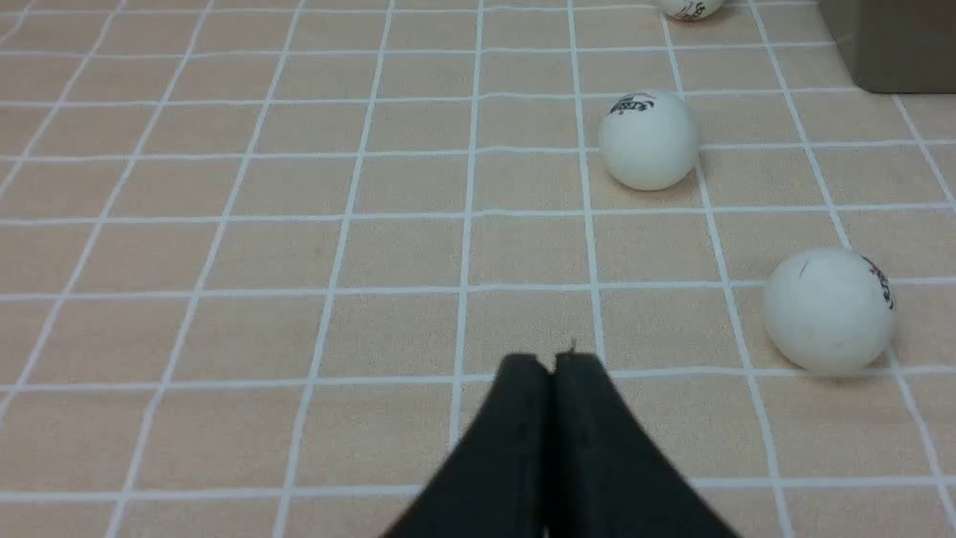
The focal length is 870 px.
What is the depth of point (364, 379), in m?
0.283
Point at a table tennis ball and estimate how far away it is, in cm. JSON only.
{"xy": [830, 310], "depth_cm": 26.4}
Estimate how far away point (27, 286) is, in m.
0.314
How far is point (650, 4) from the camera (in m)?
0.459
